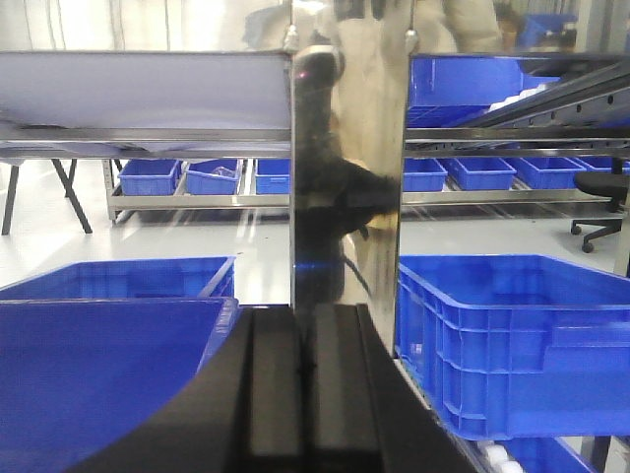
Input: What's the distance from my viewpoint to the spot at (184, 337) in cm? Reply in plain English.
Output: Close to 49.8 centimetres.
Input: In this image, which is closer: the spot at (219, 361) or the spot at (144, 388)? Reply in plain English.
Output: The spot at (219, 361) sits closer.
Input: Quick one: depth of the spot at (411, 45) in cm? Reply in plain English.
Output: 20.7 centimetres or so.
